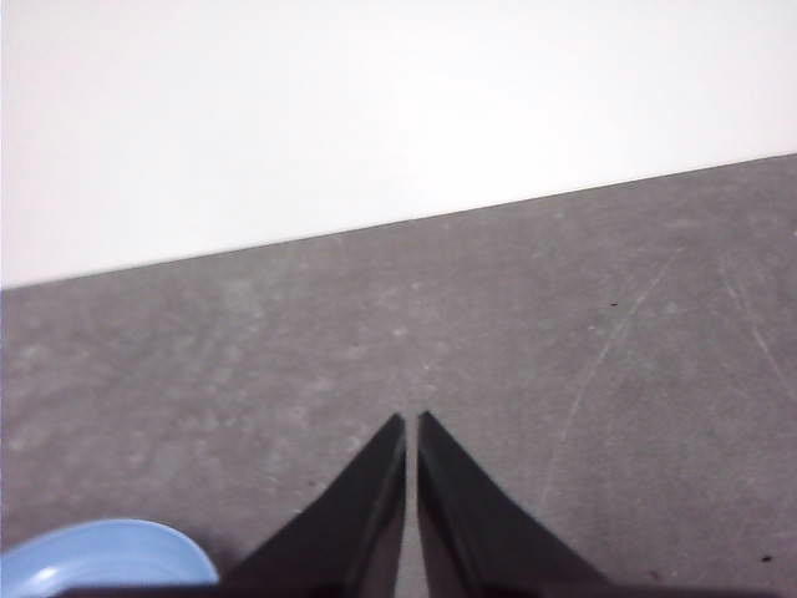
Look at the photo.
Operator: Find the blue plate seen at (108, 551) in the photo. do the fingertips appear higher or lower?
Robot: higher
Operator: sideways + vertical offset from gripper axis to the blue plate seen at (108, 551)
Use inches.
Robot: 6.8 in left and 7.2 in down
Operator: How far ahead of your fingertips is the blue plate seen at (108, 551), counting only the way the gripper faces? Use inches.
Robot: 5.7 in
